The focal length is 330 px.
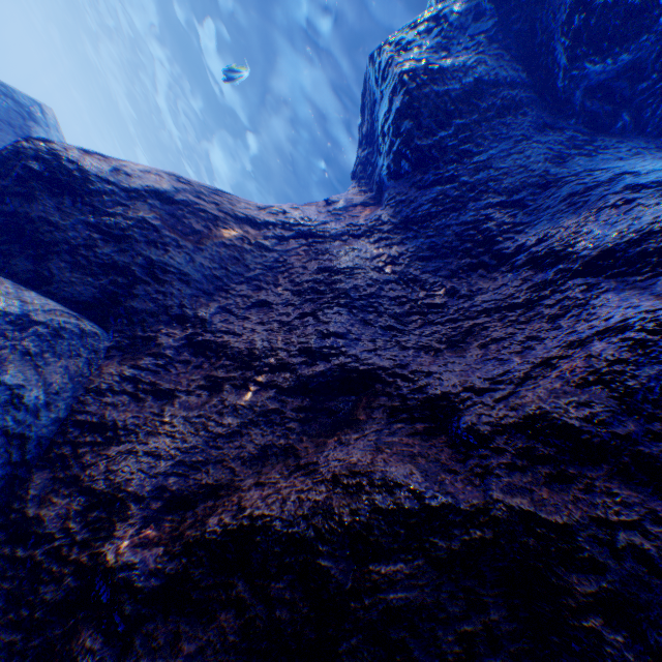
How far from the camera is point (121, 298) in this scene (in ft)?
9.29

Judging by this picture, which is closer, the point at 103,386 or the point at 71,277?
the point at 103,386

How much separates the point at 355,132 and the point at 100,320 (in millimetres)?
10238

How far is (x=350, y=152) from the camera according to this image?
1109 centimetres

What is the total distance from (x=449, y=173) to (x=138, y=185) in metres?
3.02

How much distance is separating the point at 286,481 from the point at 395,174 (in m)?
3.29

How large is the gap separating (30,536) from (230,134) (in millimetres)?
19164

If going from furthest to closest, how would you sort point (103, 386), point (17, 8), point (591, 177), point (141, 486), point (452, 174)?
point (17, 8)
point (452, 174)
point (591, 177)
point (103, 386)
point (141, 486)

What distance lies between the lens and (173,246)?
3057 millimetres

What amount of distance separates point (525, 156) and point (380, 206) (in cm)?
152

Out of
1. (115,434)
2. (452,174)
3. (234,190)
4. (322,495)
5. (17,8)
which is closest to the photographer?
(322,495)

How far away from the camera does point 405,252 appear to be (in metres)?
3.12

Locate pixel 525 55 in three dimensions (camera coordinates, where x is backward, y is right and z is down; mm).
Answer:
(-3238, 1908, -2697)

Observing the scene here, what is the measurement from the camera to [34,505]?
73.1 inches

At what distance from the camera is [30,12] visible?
41.5 meters

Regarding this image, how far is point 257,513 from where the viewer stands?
5.45 feet

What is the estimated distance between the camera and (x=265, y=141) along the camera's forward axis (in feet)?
48.3

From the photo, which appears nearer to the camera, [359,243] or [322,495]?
[322,495]

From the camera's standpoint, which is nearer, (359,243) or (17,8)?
(359,243)

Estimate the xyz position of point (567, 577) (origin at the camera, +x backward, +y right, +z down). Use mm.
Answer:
(-1233, 881, 919)

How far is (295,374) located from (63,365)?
1.60 metres

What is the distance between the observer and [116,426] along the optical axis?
218cm

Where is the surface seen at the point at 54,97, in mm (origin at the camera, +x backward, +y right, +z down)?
(-65438, -54702, -46113)
